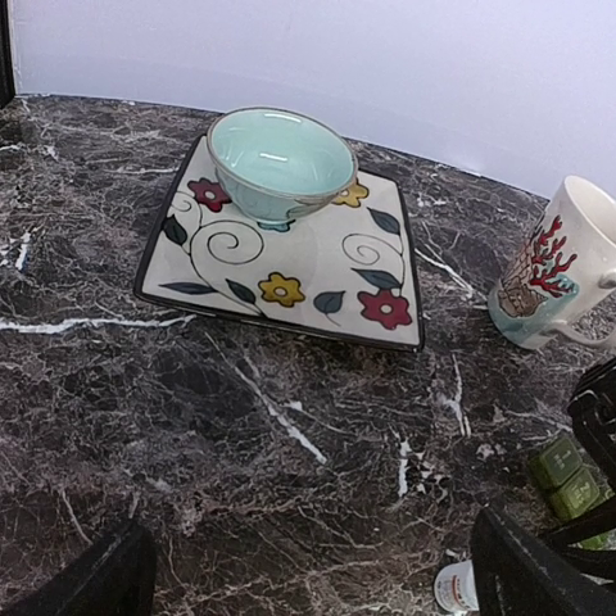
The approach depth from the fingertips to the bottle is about 7 centimeters.
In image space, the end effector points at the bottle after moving down.
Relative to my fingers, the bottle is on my right.
